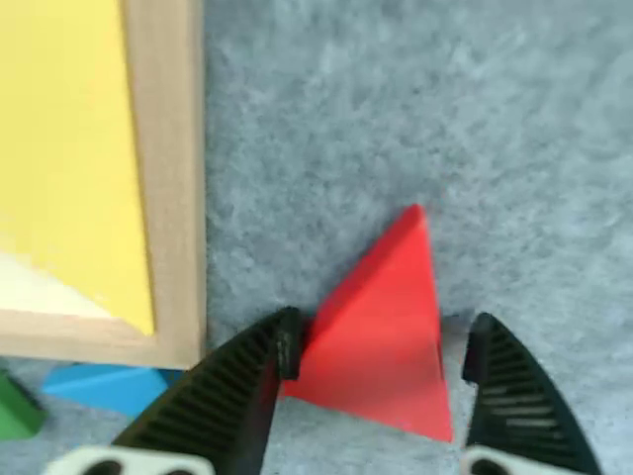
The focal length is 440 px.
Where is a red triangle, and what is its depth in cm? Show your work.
Position in the image: (372, 356)
Endpoints: (308, 336), (438, 322)
Span in pixels = sqrt((438 - 308)^2 + (336 - 322)^2) = 131 px
Physical span ≈ 3.3 cm
Distance from the camera = focal length * physical span / span in pixels = 440 * 3.3 / 131 = 11.1 cm
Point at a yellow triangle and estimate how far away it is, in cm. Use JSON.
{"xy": [71, 203], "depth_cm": 8.6}
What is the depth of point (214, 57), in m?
0.08
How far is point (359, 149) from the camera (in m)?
0.09
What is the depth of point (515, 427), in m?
0.08
